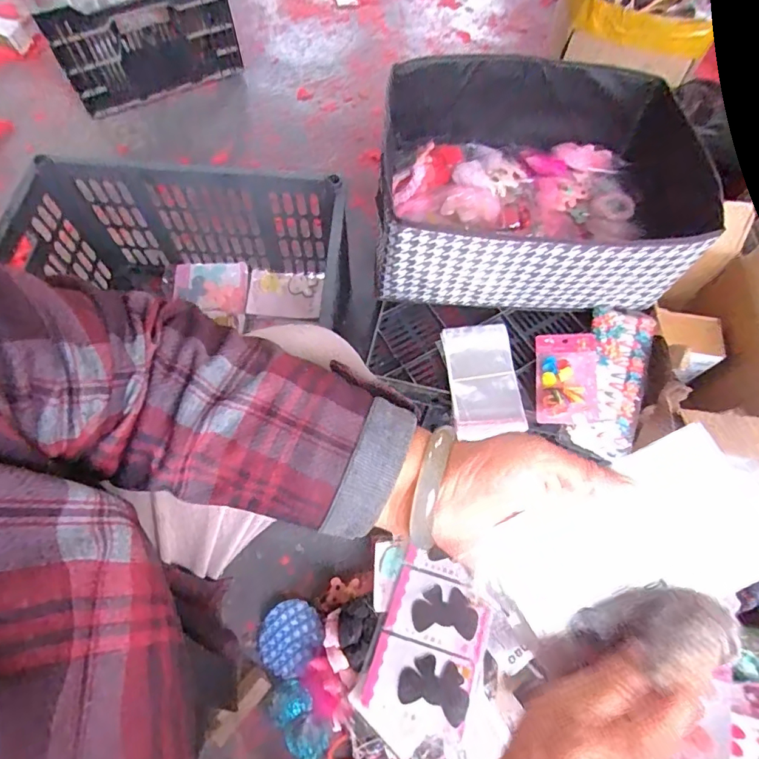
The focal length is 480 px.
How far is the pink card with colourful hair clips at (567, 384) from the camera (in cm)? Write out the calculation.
Edges: (567, 334), (567, 425)
Physical size ≈ 12.6 cm
Size in pixels = 425 − 334 = 91 px
Depth = focal length × physical size ÷ size in pixels = 480 × 12.6 ÷ 91 = 66.5 cm
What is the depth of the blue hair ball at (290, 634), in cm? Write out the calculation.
Edges: (290, 599), (290, 679)
Physical size ≈ 11.5 cm
Size in pixels = 679 − 599 = 80 px
Depth = focal length × physical size ÷ size in pixels = 480 × 11.5 ÷ 80 = 69.0 cm
